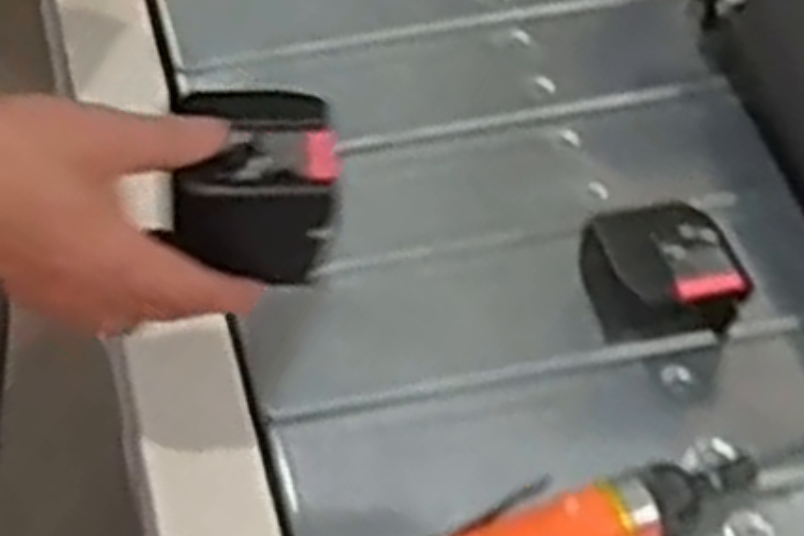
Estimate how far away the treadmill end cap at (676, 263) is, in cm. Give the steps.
Edges: (580, 277), (750, 277)
Real span: about 9.4 cm
Apparent span = 750 - 580 = 170 px
Focal length: about 1480 px
Depth = focal length * real span / apparent span = 1480 * 9.4 / 170 = 81.8 cm
